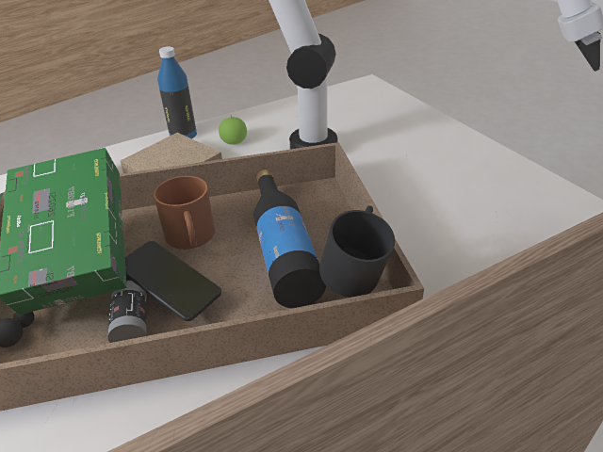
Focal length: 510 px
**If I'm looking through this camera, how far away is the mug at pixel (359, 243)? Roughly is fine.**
Close to 29 inches.

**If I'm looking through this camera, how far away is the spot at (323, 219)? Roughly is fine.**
Close to 36 inches.

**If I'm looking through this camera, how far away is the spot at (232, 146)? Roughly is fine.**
Close to 44 inches.

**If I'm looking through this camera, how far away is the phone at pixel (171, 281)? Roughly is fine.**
Close to 29 inches.

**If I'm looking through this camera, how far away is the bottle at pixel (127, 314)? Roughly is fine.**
Close to 27 inches.

